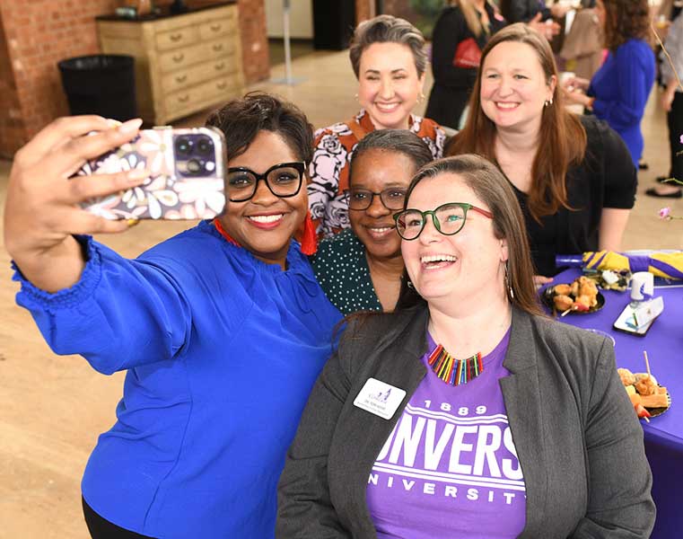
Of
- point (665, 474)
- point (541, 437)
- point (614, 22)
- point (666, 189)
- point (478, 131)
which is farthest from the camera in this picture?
point (666, 189)

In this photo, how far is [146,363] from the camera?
53.6 inches

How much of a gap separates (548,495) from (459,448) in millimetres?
197

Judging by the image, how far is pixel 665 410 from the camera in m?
1.90

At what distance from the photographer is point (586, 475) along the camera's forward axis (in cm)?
156

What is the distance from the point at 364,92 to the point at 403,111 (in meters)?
0.17

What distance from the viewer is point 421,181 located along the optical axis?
1.77m

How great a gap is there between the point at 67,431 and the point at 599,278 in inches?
91.8

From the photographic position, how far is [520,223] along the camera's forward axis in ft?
5.80

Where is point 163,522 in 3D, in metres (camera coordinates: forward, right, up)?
(1.57, -0.38, -0.53)

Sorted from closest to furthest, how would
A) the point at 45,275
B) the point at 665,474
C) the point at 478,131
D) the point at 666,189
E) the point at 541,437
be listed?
the point at 45,275
the point at 541,437
the point at 665,474
the point at 478,131
the point at 666,189

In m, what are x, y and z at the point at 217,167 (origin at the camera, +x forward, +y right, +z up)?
(1.09, -0.18, 0.15)

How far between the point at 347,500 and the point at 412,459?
0.56 feet

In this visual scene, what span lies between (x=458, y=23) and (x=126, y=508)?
12.4 ft

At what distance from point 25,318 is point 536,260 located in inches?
118

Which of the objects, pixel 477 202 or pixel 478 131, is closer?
pixel 477 202

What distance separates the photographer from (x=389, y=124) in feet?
9.46

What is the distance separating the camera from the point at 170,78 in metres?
7.62

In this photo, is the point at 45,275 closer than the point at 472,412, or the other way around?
the point at 45,275

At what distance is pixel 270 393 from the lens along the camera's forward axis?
5.21 ft

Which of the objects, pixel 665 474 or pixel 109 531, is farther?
pixel 665 474

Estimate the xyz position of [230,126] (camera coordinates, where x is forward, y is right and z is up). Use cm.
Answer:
(164, -25, 32)

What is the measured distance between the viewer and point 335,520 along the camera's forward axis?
166 cm
